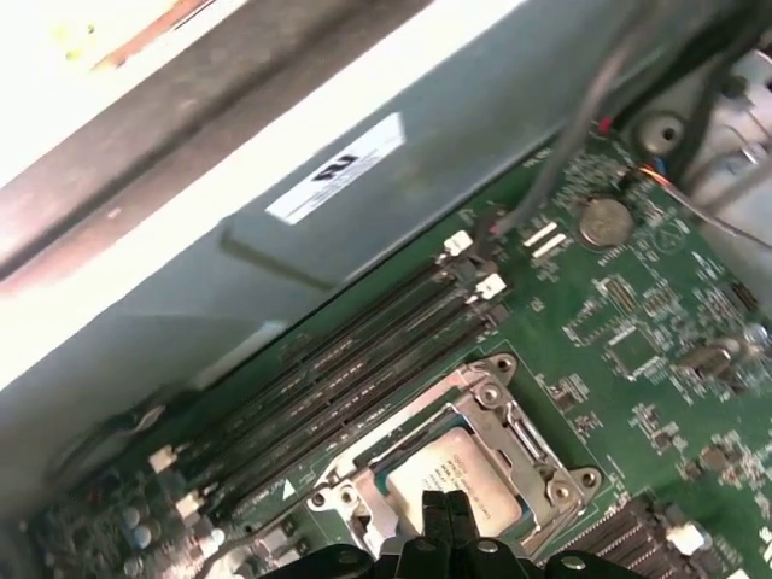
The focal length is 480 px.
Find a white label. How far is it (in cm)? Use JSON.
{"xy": [384, 138], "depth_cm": 9.4}
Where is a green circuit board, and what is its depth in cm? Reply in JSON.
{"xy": [598, 328], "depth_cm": 19.4}
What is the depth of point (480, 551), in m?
0.105
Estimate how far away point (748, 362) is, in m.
0.188
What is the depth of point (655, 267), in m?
0.194
